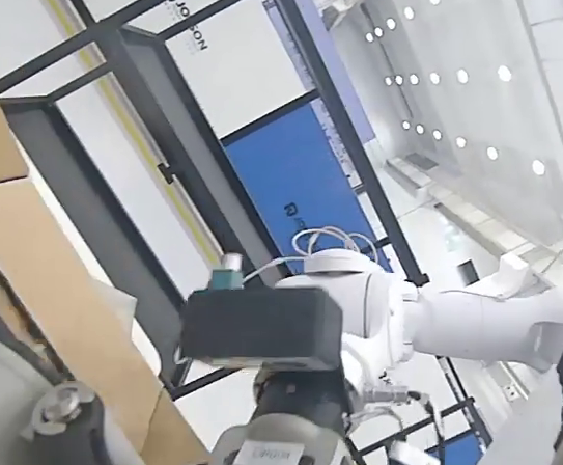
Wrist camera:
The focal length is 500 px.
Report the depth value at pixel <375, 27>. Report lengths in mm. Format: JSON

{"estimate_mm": 6608}

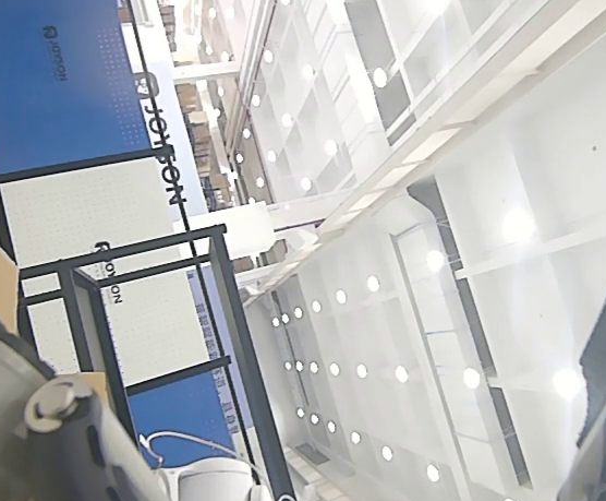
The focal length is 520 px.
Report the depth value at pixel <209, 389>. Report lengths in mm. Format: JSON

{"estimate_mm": 3246}

